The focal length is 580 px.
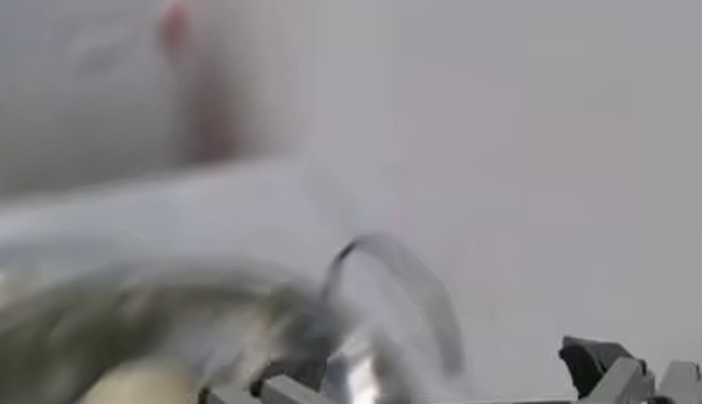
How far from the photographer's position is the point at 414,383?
23.97 inches

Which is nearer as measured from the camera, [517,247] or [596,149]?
[596,149]

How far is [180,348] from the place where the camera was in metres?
0.44

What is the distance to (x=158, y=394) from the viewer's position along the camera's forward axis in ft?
1.32

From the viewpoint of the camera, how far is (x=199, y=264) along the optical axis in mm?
721

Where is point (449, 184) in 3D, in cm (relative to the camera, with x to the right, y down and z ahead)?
(9.8, -1.7, 56.2)

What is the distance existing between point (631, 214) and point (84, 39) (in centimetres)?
102.4

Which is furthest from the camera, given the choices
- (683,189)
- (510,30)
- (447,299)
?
(447,299)

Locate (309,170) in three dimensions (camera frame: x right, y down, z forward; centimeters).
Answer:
(-5.7, -4.5, 85.8)

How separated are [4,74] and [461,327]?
949mm

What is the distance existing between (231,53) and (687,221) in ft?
2.90

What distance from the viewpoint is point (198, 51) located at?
47.75 inches

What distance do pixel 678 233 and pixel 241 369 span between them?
1.049ft

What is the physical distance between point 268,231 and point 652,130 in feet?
1.74

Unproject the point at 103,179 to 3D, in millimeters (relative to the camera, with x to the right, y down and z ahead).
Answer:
(-473, -42, 1170)

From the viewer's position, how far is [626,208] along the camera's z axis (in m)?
0.38

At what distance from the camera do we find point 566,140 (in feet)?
1.38

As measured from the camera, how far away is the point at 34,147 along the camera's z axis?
3.703 ft

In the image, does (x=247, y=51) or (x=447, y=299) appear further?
(x=247, y=51)

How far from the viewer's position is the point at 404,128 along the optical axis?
618mm

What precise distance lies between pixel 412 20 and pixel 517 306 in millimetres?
296

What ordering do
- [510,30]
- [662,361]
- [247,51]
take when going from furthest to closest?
[247,51] → [510,30] → [662,361]

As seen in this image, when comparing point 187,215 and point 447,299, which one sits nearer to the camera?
point 447,299
